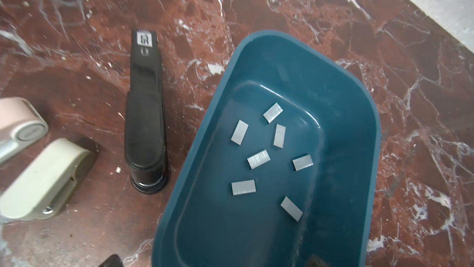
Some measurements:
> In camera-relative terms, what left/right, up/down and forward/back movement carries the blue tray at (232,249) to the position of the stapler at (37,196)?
left 0.148 m; up 0.063 m; back 0.058 m
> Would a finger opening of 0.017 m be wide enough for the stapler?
no
